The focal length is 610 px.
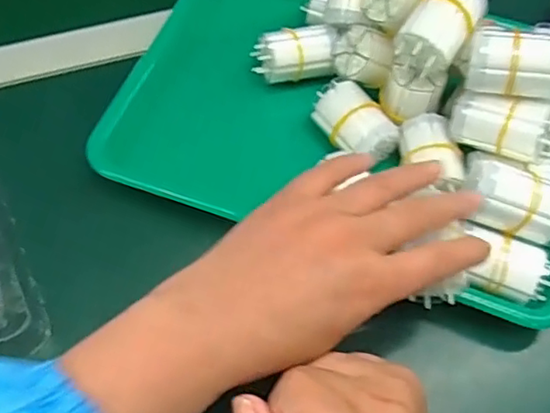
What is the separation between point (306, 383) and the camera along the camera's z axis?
0.271 metres

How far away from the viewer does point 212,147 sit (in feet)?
1.530

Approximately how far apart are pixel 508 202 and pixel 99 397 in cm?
25.6

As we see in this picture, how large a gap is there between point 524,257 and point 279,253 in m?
0.172

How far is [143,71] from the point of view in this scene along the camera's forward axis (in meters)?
0.453

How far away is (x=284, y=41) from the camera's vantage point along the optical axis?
1.489ft

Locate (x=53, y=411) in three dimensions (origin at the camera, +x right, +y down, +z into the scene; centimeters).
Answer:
(-9.1, 8.4, 24.6)

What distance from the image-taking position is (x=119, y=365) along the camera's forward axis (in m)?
0.263

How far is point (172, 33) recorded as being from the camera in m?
0.478

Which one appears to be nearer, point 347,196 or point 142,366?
point 142,366

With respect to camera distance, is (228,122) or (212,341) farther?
(228,122)

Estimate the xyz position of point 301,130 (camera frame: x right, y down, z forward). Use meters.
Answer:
(0.021, -0.061, 0.488)

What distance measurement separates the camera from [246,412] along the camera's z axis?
273 millimetres

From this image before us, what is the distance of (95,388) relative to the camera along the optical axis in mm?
257

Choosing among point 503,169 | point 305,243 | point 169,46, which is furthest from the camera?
point 169,46

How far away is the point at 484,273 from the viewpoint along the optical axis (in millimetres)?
372

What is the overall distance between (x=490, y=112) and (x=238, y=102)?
188mm

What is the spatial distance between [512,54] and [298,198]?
16.9 cm

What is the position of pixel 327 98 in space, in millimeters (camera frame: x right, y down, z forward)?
(38, -78, 441)

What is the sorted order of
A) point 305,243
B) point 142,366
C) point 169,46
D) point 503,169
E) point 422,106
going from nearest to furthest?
point 142,366
point 305,243
point 503,169
point 422,106
point 169,46

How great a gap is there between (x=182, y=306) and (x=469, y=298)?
0.202 metres

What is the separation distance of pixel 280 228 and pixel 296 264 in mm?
23

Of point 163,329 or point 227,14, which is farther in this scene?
point 227,14
